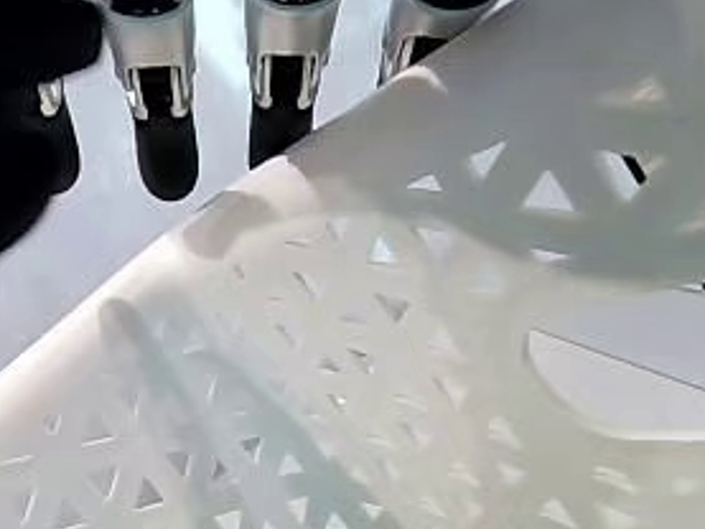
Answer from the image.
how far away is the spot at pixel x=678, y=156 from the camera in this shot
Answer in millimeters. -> 103 millimeters
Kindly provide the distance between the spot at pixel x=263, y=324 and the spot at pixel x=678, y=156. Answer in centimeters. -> 7.9 centimeters
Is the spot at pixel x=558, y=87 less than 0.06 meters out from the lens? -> no
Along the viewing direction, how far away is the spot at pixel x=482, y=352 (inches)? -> 5.8 inches
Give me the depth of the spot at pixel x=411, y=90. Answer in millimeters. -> 115 millimeters
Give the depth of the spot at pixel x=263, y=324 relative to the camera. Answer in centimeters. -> 15.6 centimeters
